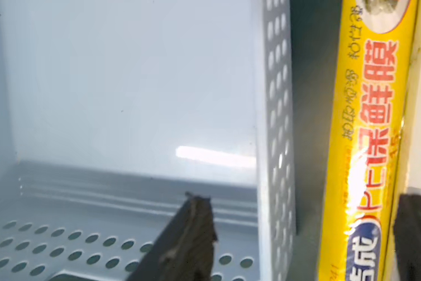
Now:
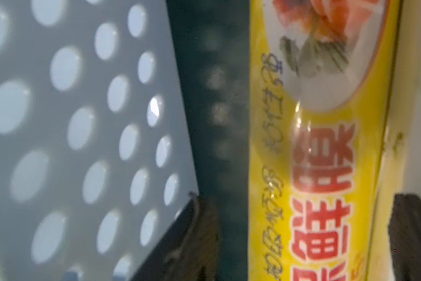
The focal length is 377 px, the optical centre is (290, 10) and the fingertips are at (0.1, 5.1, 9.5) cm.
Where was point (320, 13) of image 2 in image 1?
out of view
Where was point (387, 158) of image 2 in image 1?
[412, 66]
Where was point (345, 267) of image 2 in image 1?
[388, 132]
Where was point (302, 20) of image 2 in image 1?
out of view
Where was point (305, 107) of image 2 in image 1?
[372, 31]
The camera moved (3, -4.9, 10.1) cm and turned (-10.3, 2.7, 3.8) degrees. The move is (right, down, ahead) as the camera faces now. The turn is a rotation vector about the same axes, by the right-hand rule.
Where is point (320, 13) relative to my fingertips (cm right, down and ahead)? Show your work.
Same point in image 1: out of view, so can't triangulate
Estimated depth ≈ 8.6 cm
Right of the camera = (x - centre x) · depth / focal length = (320 - 290) · 8.6 / 377 = 0.7 cm
Down from the camera = (y - centre y) · depth / focal length = (13 - 10) · 8.6 / 377 = 0.1 cm
Offset = (right, down, depth) - fingertips = (0.7, 0.1, 8.6) - (0.1, 5.1, 9.5) = (0.6, -5.0, -0.9) cm
Would the fingertips close on that exact spot? no
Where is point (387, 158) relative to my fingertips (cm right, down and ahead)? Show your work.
Same point in image 1: (412, 66)
Lens distortion: small
Corrected for the turn = (412, 66) rotated by (10.3, -2.7, -3.8) degrees = (393, -10)
Disparity in y = -10 - 158 = -168 px
Pixels from centre = -10 - 10 = -20 px
Depth = (focal length · move down - pixels from centre · move ahead) / disparity = (377 · (-4.9) - (-20) · 10.1) / (-168) = (-1847.3 - (-202)) / (-168) = -1645.3 / (-168) = 9.8 cm
Right of the camera ≈ 2.5 cm
Down from the camera ≈ 3.6 cm
Offset = (right, down, depth) - fingertips = (2.5, 3.6, 9.8) - (0.1, 5.1, 9.5) = (2.4, -1.5, 0.3) cm
Would the fingertips close on that exact spot? maybe
